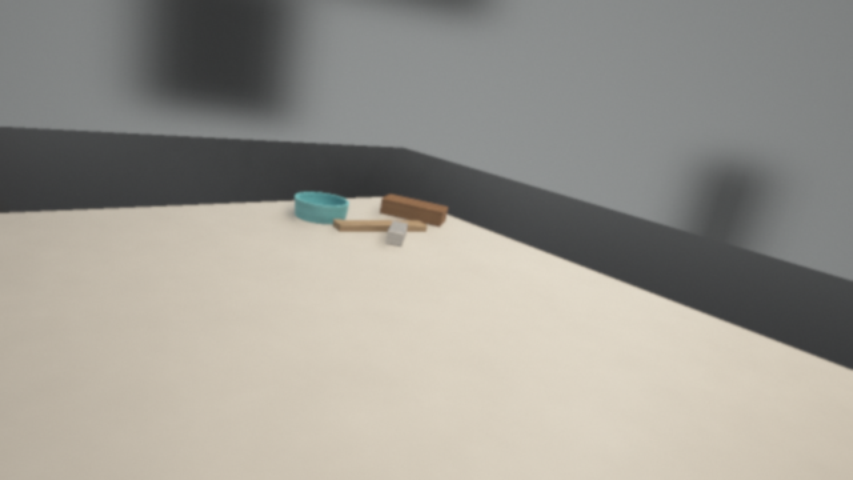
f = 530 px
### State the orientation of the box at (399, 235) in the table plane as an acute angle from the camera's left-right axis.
86°.

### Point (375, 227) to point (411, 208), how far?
4 in.

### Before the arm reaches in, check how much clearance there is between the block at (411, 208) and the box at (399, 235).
3 in.

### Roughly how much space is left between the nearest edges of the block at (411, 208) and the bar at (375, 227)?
1 in.

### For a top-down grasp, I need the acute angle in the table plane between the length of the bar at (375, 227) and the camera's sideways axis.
32°.

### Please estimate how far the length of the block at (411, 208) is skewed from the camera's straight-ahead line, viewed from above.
79°.

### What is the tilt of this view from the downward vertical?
74°.

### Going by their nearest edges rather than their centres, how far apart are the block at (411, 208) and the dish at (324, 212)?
3 in.

